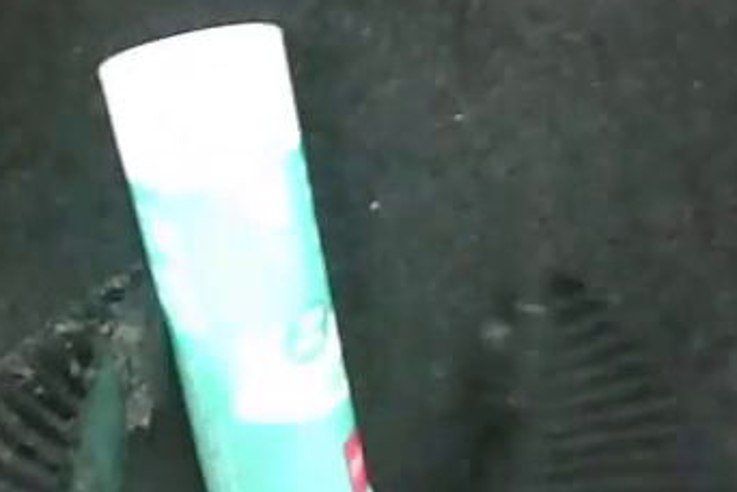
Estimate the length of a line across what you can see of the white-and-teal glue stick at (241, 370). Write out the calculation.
Real span ≈ 2.0 cm
Opposite edges: (184, 385), (338, 347)
Span in the image = sqrt((338 - 184)^2 + (385 - 347)^2) = 159 px
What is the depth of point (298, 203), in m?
0.12
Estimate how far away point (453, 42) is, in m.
0.12
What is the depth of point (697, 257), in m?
0.14
